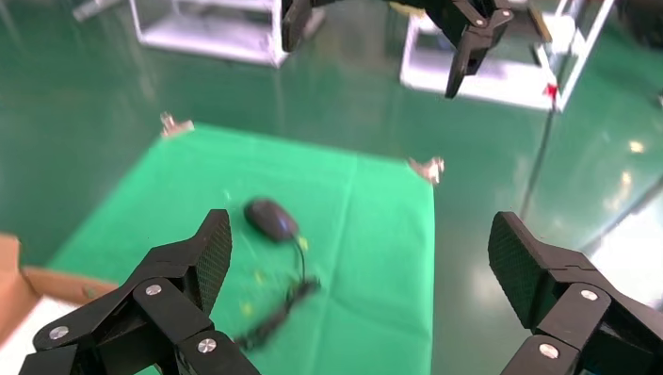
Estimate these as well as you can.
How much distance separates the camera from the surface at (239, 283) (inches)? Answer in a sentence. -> Along the camera's viewing axis, the surface at (239, 283) is 23.7 in out.
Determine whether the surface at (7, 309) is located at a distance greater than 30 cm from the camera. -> yes
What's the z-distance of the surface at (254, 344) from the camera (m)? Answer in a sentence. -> The camera sees the surface at (254, 344) at a depth of 0.534 m.
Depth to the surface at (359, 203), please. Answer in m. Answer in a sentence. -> The surface at (359, 203) appears at a camera distance of 0.749 m.
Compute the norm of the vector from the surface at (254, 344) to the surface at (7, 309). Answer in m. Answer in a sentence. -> The segment joining the surface at (254, 344) and the surface at (7, 309) has a length of 0.320 m.
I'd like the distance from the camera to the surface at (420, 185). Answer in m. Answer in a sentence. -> The depth of the surface at (420, 185) is 0.800 m.
